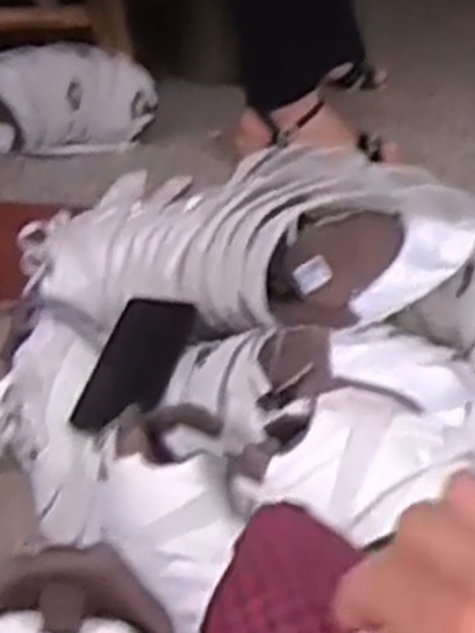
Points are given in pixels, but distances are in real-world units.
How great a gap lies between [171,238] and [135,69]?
431 mm

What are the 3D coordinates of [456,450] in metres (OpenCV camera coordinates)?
(0.147, 0.088, 0.734)

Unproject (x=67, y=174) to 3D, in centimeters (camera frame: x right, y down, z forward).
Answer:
(-23.1, -19.3, 135.6)

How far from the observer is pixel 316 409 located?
0.717 metres

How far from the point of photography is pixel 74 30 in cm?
139.8

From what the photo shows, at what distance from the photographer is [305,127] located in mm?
1310

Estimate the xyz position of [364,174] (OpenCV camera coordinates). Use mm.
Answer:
(123, -139, 990)

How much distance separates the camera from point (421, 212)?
3.034 ft

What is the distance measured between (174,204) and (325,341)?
227 mm

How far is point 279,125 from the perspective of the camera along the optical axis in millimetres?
1301

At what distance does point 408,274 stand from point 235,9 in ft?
2.152

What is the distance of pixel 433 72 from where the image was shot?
1563 millimetres

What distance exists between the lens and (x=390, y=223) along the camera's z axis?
96.2 centimetres

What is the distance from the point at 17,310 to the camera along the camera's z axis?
1000mm

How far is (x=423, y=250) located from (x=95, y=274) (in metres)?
0.316

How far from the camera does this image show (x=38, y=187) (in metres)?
1.335

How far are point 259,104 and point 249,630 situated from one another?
0.936m
